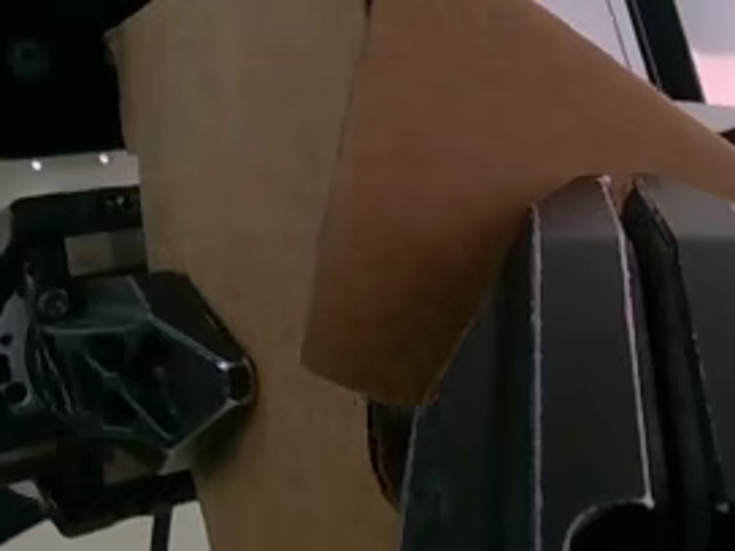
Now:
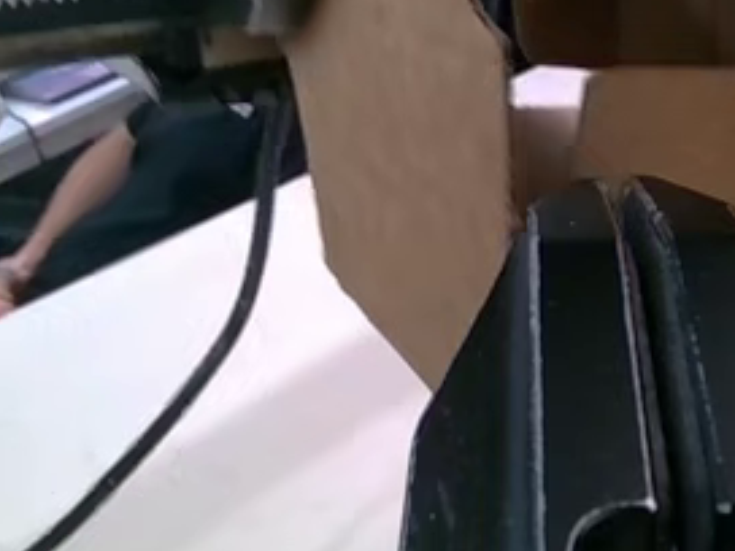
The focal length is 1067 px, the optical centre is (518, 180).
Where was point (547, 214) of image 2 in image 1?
on the gripper
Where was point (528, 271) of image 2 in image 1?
on the gripper
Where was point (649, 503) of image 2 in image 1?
on the gripper
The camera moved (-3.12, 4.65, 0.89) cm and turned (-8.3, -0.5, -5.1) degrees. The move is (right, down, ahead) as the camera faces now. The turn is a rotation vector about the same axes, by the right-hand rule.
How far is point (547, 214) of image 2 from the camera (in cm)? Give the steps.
Same point in image 1: it moves with the camera, so can't triangulate
Depth ≈ 8.3 cm
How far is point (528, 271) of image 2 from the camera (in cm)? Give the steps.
Same point in image 1: it moves with the camera, so can't triangulate
Depth ≈ 7.6 cm
